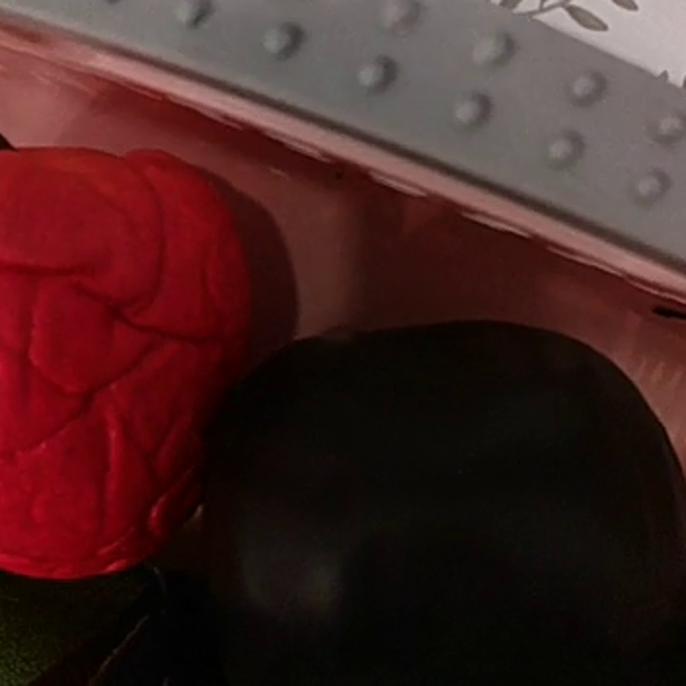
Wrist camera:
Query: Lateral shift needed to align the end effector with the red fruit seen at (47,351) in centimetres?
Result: left: 4
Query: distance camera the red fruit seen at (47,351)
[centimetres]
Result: 6
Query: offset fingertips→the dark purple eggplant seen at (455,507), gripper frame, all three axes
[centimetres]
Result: right: 0 / up: 3 / back: 1
